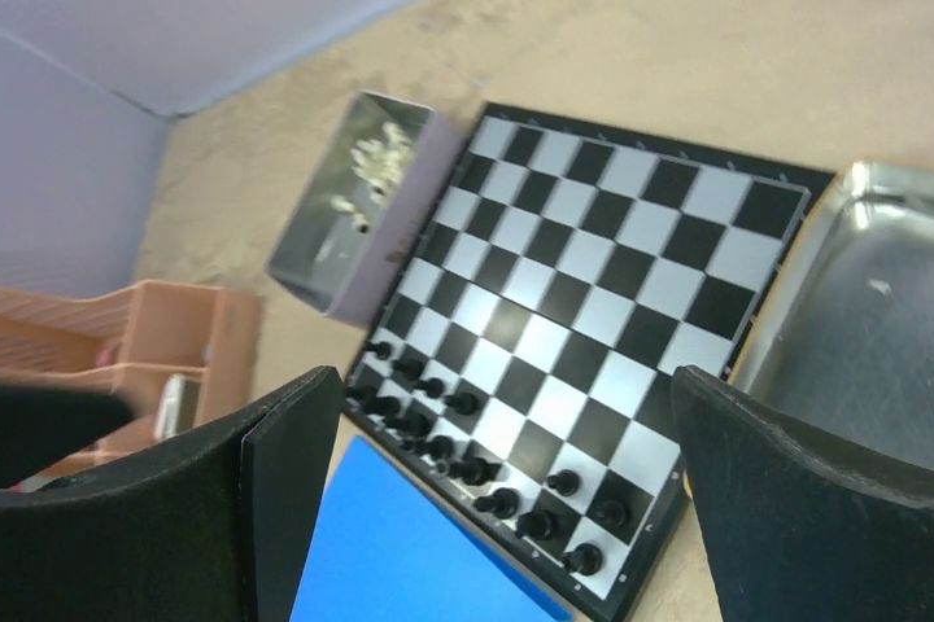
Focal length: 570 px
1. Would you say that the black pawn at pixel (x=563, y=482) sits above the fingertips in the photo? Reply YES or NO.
NO
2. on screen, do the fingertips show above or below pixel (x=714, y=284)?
below
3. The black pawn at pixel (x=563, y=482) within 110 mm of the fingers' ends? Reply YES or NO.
NO
